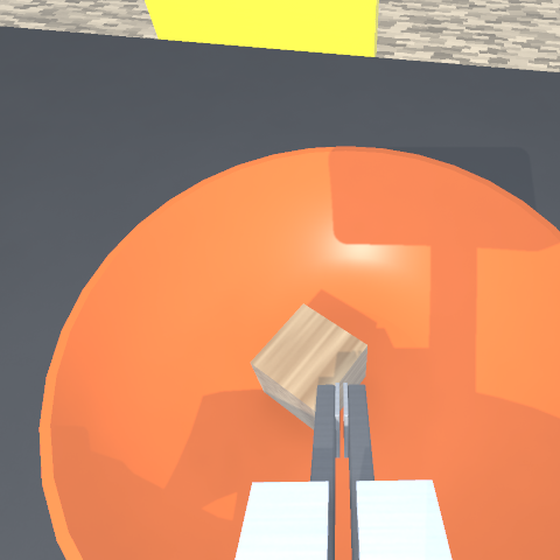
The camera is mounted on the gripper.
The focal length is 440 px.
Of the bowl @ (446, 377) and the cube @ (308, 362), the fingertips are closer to the cube.
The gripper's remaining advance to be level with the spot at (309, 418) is 0.025 m.
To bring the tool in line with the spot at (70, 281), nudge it left.
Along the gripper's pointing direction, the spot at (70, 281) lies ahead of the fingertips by 0.099 m.
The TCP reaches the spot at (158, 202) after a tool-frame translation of 0.102 m left, 0.028 m up and 0.142 m forward.
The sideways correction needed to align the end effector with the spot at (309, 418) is 0.011 m left.
